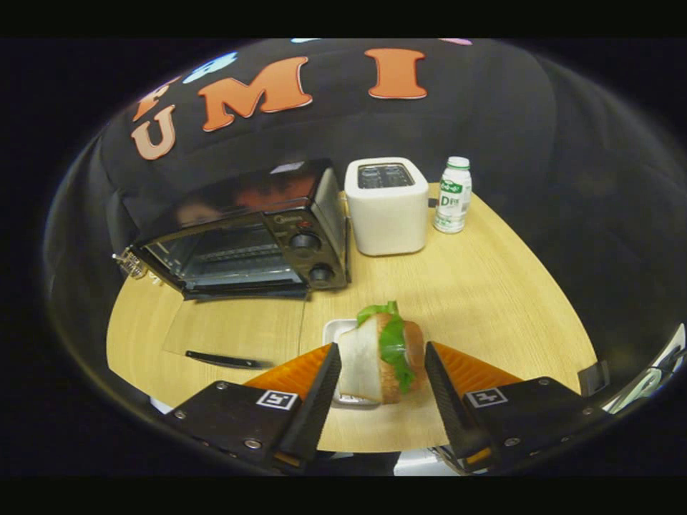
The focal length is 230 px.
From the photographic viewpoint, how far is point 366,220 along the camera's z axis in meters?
0.33

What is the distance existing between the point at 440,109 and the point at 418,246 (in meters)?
0.42

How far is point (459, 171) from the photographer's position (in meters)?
0.33

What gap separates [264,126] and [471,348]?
2.342ft

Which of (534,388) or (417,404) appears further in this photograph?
(417,404)

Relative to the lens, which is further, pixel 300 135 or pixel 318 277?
pixel 300 135

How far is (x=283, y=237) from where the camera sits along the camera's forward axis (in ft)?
0.85

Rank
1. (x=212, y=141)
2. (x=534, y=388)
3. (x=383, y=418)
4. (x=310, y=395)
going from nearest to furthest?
1. (x=534, y=388)
2. (x=310, y=395)
3. (x=383, y=418)
4. (x=212, y=141)

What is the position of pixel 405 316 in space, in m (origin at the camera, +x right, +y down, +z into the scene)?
(0.086, 0.097, 0.315)

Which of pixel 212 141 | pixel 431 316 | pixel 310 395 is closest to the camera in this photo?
pixel 310 395

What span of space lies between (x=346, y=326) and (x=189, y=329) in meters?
0.33

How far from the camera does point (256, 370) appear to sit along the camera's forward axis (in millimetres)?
296

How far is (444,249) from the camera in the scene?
1.264 feet

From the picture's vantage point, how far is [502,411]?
49 millimetres

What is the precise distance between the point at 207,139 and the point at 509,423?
80.1 cm

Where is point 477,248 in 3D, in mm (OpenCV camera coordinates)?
(241, -21, 375)

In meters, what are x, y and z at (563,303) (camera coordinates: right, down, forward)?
(0.364, 0.087, 0.257)

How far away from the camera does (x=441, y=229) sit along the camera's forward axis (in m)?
0.41

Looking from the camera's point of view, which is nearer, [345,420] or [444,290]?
[345,420]

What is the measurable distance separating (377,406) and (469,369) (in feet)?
0.67

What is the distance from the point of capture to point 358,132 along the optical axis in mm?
530

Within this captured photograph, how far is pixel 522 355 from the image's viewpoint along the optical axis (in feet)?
0.74

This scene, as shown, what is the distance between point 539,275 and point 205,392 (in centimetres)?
47.5
